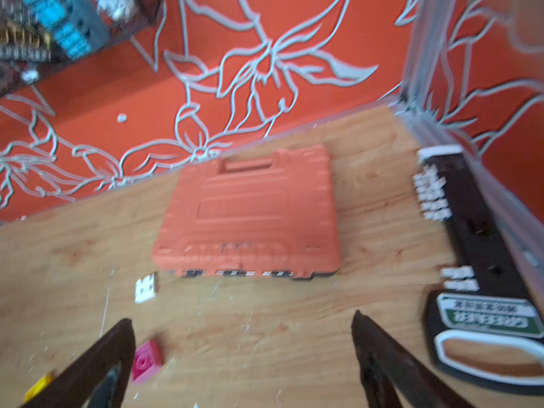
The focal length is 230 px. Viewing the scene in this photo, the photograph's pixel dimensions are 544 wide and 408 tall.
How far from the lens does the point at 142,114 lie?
47.8 cm

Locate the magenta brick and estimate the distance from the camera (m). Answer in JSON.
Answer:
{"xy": [146, 361], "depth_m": 0.279}

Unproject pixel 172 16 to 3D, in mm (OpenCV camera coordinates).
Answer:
(-174, -305, 371)

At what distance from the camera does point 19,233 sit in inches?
20.58

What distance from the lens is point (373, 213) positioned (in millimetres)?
353

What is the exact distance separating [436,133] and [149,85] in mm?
549

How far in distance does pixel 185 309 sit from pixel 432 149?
441mm

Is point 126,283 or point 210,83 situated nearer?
point 126,283

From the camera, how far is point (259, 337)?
0.291 metres

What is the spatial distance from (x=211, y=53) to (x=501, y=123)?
460 millimetres

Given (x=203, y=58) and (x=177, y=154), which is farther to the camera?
(x=177, y=154)

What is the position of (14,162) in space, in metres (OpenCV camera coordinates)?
(-0.627, -0.094, 0.479)

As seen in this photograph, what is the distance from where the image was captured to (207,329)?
0.308 metres

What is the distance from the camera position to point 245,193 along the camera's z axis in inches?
13.92

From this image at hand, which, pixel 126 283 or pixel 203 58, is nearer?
pixel 126 283

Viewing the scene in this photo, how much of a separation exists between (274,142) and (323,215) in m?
0.254

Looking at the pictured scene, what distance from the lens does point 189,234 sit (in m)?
0.332

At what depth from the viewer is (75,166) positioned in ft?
1.691
